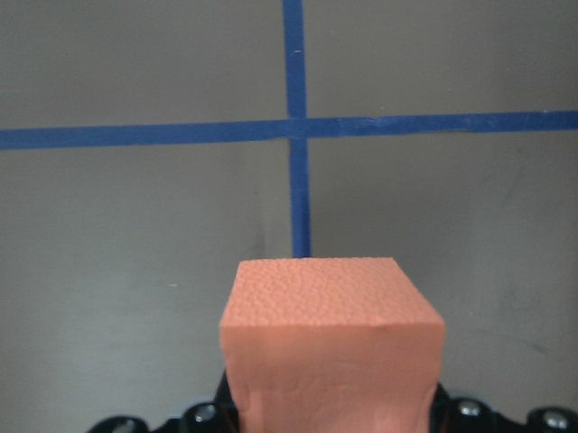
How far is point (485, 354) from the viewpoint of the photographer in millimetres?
227

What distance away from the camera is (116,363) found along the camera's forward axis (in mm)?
220

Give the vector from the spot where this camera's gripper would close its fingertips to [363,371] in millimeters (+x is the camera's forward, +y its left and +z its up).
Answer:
(-46, -8, 16)

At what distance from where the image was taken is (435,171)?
0.703 ft

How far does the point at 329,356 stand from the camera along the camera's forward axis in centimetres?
11.2

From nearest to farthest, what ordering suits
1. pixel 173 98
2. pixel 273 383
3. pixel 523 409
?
pixel 273 383 < pixel 173 98 < pixel 523 409

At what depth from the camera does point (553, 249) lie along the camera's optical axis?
0.221m

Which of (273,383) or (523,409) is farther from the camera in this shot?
(523,409)

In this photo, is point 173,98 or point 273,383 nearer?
point 273,383

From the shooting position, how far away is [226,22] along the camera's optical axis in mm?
202

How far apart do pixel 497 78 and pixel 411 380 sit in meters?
0.164

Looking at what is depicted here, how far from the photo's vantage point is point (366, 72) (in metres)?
0.207

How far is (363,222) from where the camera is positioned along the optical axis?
0.709ft

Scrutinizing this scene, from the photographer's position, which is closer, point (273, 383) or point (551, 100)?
point (273, 383)

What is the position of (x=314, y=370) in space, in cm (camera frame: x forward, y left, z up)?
(11.3, -0.7, -4.1)

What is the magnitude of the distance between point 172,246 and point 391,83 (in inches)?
5.40

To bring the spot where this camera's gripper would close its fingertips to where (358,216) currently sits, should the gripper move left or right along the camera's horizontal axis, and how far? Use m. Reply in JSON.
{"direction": "right", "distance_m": 0.023}

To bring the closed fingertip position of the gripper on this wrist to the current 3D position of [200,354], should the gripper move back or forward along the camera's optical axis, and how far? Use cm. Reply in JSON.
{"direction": "forward", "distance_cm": 6.1}

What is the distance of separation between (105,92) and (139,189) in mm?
50

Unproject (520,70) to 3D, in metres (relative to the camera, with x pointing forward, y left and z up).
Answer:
(0.210, -0.116, 0.074)

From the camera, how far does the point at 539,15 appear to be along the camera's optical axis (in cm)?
20.7

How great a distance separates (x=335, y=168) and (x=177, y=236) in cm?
8.8

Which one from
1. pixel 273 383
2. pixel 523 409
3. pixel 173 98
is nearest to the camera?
pixel 273 383

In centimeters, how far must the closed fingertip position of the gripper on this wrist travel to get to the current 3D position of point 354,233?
7.8

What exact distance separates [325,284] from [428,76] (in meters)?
0.131

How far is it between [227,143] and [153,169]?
3.9 centimetres

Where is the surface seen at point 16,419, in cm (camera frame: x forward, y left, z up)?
(22.2, 14.6, -10.8)
